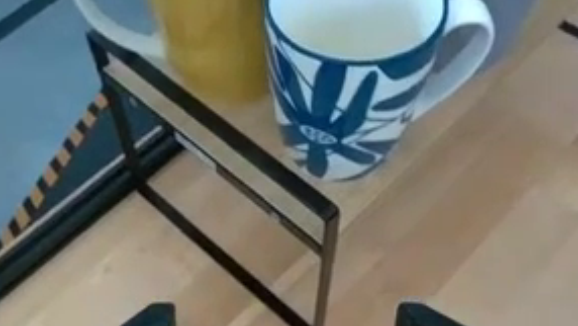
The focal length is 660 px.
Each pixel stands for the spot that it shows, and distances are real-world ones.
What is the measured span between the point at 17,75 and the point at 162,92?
150.7 centimetres

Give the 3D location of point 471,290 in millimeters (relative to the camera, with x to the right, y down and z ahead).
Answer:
(137, 98, 507)

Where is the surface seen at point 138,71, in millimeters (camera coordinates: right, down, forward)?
(-93, -55, 400)

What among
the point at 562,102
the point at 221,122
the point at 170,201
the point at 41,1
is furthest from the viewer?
the point at 41,1

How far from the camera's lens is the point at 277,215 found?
0.374 meters

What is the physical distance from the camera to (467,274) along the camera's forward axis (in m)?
0.514

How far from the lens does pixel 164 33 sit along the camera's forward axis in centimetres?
38.6

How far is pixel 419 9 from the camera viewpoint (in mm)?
317

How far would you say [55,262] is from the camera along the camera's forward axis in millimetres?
518

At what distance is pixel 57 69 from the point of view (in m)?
1.750

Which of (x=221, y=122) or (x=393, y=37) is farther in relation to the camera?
(x=221, y=122)

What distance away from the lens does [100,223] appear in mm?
539

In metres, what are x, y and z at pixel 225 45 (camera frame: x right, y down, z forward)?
(-0.037, -0.066, 0.378)

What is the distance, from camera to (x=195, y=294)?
0.504 m

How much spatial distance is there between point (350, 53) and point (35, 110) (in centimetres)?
152.1

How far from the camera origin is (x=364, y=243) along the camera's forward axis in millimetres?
528

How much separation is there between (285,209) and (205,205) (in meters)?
0.204

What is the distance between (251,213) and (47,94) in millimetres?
1319

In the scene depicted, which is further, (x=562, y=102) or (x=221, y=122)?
(x=562, y=102)

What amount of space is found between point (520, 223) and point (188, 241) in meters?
0.267

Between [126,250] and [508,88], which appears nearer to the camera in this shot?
[126,250]

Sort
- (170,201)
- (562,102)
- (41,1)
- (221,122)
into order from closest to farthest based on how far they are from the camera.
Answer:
1. (221,122)
2. (170,201)
3. (562,102)
4. (41,1)

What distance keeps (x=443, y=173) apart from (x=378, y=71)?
0.292 m
